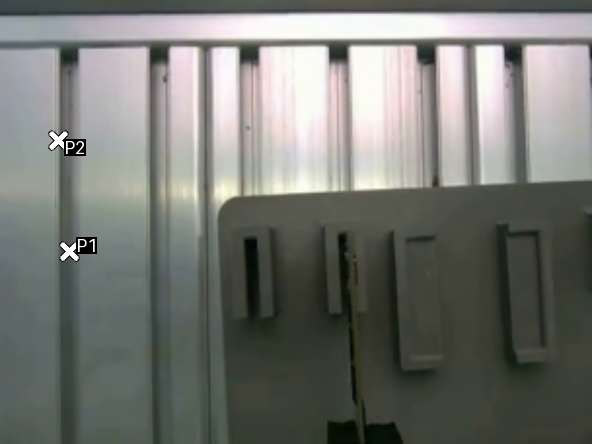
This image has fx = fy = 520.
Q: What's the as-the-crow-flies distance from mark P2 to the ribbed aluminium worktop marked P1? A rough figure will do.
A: About 5 centimetres.
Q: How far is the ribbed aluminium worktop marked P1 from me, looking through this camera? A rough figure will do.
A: About 23 centimetres.
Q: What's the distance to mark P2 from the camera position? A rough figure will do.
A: About 24 centimetres.
